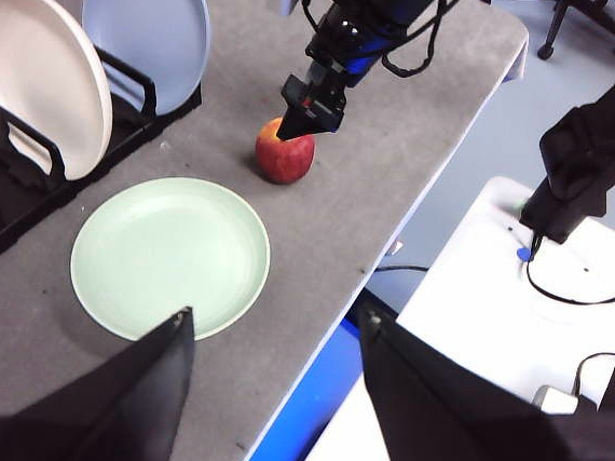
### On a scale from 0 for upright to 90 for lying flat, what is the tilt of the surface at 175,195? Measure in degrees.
56

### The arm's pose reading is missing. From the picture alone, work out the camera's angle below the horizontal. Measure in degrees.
57

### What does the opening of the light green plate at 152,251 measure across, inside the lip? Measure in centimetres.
18.1

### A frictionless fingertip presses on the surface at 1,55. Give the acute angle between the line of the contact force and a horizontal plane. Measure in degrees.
27

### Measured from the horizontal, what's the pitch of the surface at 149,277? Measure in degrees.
2

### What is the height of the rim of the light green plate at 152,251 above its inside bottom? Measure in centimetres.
1.8

